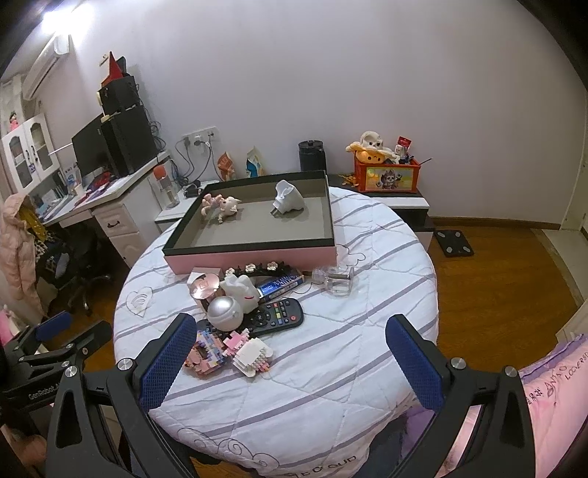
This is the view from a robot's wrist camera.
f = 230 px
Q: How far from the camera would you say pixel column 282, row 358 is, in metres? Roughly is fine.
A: Looks like 0.24 m.
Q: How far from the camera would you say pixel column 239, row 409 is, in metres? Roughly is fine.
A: Looks like 0.20 m.
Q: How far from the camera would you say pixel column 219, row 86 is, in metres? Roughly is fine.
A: Looks like 0.96 m.
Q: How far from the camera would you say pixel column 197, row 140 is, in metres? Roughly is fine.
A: Looks like 1.16 m.
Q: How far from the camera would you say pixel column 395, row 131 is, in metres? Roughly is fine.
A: Looks like 1.04 m.
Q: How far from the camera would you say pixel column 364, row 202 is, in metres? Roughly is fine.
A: Looks like 0.45 m.
